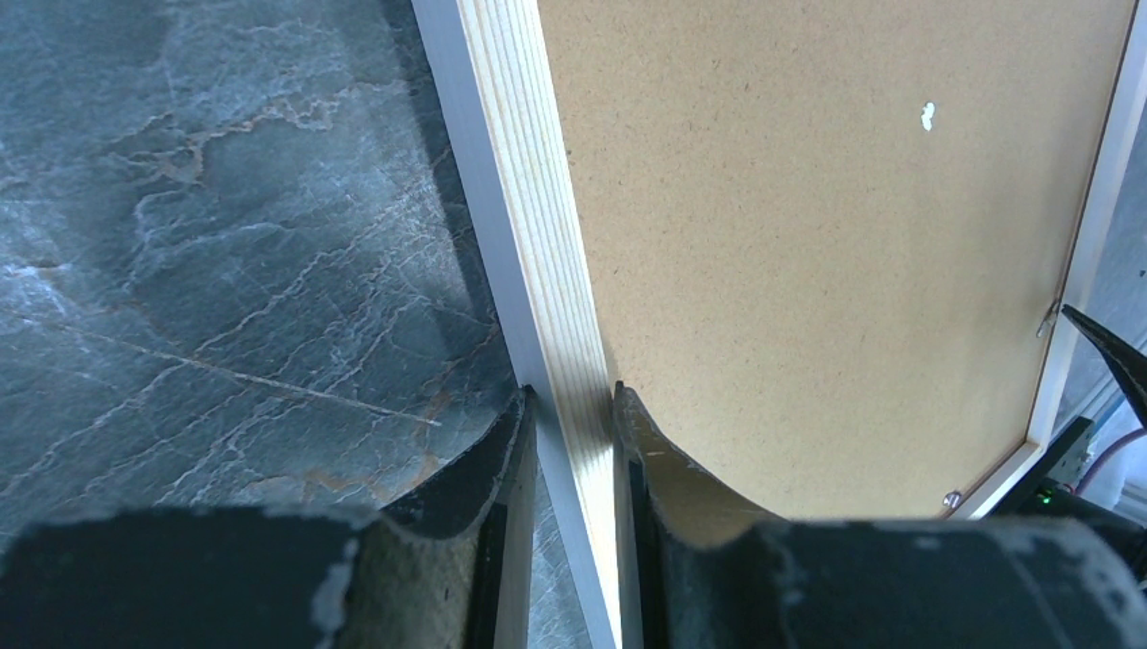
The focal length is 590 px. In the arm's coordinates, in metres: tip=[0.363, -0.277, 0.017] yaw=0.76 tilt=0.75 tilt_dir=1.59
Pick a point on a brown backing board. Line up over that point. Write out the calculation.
Brown backing board: pixel (825, 244)
Where the gripper would land: (554, 384)
Offset right in the picture: about 0.103 m
Offset up in the picture: about 0.027 m
Picture right, in the arm's axes = (cos(yaw), sin(yaw)) = (cos(0.76), sin(0.76)) = (0.725, 0.689)
Picture up, in the arm's axes = (-sin(yaw), cos(yaw)) = (-0.689, 0.725)
Move = offset right * picture right + offset up * picture up = 0.103 * (0.725, 0.689) + 0.027 * (-0.689, 0.725) = (0.056, 0.091) m
Goal = tip + move = (0.363, -0.277) + (0.056, 0.091) = (0.419, -0.186) m
Length of the move = sqrt(0.056^2 + 0.091^2) = 0.107 m
Lined up already (within 0.02 m)? 0.107 >= 0.02, so no
